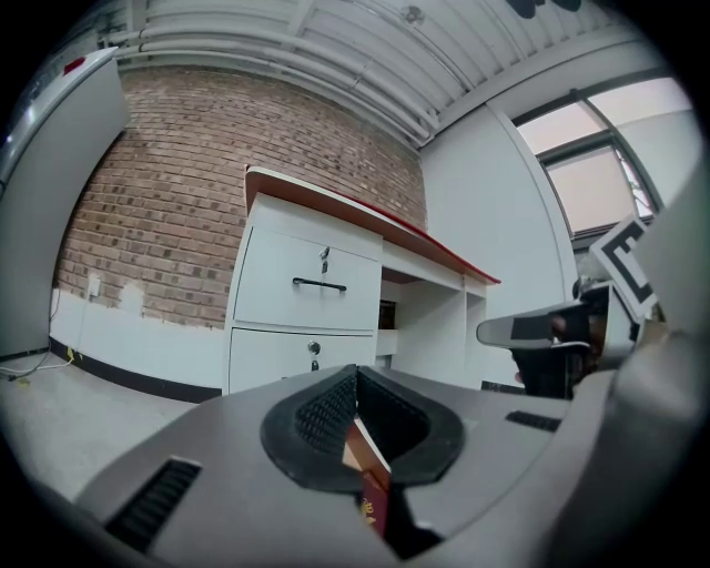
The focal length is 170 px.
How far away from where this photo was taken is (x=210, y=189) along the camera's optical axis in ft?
2.185

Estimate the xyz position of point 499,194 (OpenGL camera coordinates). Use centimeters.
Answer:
(117.1, 71.2, -100.2)

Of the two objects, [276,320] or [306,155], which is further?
[306,155]

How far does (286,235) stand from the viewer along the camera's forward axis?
315 millimetres

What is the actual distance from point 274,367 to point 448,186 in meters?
1.971

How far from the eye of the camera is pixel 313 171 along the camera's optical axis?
3.294 ft

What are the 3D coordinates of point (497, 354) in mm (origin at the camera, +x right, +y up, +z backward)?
(947, -473, -858)

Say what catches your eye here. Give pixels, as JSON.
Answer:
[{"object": "booklet", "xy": [372, 506]}]

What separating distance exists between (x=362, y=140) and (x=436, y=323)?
166.8 centimetres

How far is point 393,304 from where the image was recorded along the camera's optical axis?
110.7 centimetres

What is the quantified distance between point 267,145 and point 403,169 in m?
1.334

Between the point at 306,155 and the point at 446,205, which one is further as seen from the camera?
the point at 446,205

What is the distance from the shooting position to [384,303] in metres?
1.139

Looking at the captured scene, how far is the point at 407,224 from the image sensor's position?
40.7 centimetres

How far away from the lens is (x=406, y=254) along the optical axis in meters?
0.514

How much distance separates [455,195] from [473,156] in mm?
459

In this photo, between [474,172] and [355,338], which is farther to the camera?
[474,172]

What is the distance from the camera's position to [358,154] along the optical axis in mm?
1244
